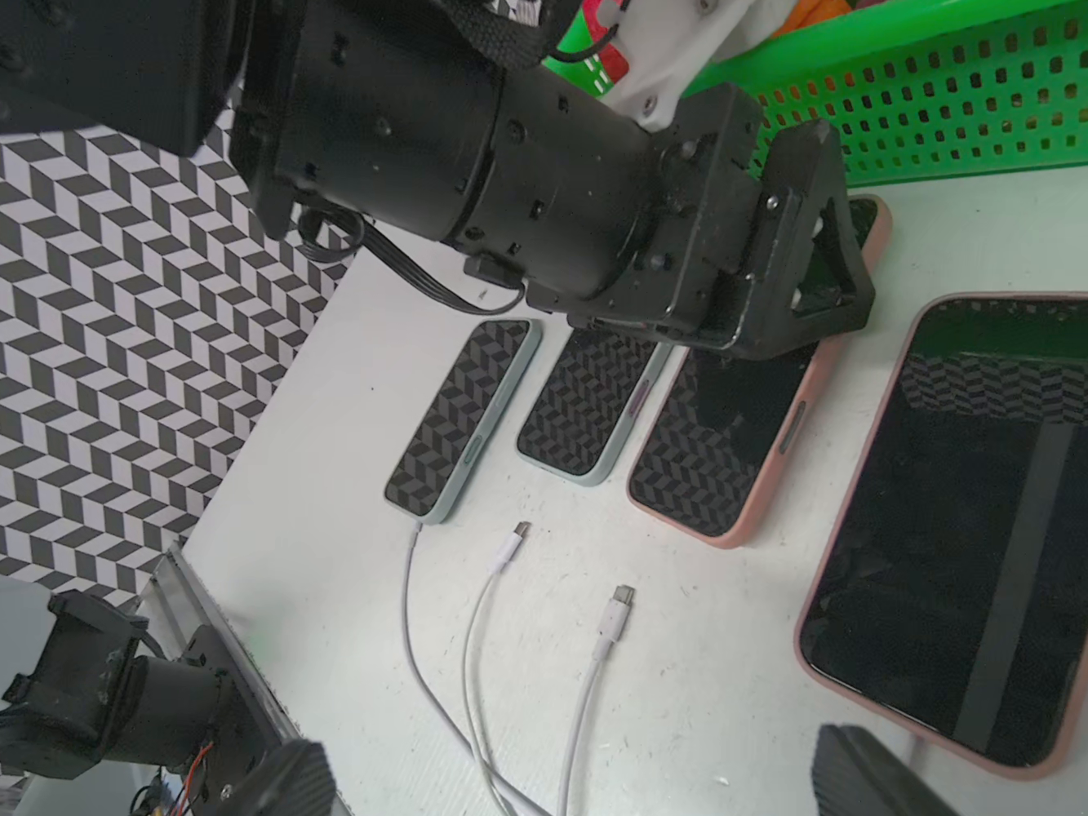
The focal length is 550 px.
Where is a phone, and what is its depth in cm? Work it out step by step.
Pixel: (983, 533)
Endpoints: (917, 734), (1053, 294)
Size in pixels = √((1053 − 917)² + (734 − 294)²) = 461 px
Real size ≈ 14.8 cm
Distance from the camera = focal length × real size ÷ size in pixels = 550 × 14.8 ÷ 461 = 17.7 cm
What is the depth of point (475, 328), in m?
0.390
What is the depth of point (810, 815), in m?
0.173
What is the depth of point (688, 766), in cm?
20.1
